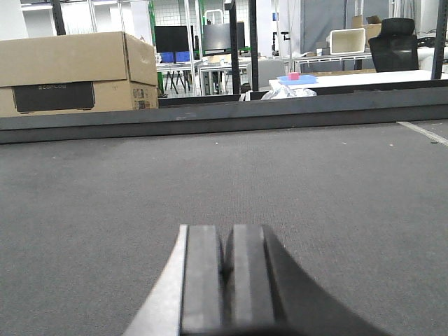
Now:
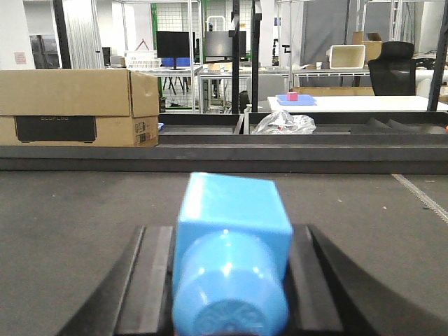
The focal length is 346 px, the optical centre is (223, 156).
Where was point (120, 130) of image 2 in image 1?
[118, 95]
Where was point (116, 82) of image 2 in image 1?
[111, 45]
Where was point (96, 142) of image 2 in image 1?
[95, 108]
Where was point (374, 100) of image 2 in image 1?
[376, 75]
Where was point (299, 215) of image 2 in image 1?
[302, 156]
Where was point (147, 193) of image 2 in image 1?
[148, 150]
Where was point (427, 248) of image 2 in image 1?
[437, 171]
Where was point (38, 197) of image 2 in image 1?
[39, 159]
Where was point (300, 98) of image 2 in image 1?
[301, 78]
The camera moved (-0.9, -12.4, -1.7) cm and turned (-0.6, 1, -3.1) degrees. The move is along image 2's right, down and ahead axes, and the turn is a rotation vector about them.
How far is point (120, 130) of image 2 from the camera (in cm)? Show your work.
Same point in image 1: (118, 95)
Lens distortion: small
Without the rotation = (118, 95) rotated by (0.6, -1, 3.1) degrees = (115, 85)
Parallax in y = 85 - 130 = -45 px
Pixels from centre = 85 - 156 = -71 px
Depth = (focal length * move down - pixels from centre * move ahead) / parallax = (346 * (-12.4) - (-71) * (-1.7)) / (-45) = (-4290.4 - 120.7) / (-45) = -4411.1 / (-45) = 98.0 cm
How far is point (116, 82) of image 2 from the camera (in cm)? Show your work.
Same point in image 1: (111, 45)
Lens distortion: small
Without the rotation = (111, 45) rotated by (0.6, -1, 3.1) degrees = (110, 34)
Parallax in y = 34 - 82 = -48 px
Pixels from centre = 34 - 156 = -122 px
Depth = (focal length * move down - pixels from centre * move ahead) / parallax = (346 * (-12.4) - (-122) * (-1.7)) / (-48) = (-4290.4 - 207.4) / (-48) = -4497.8 / (-48) = 93.7 cm
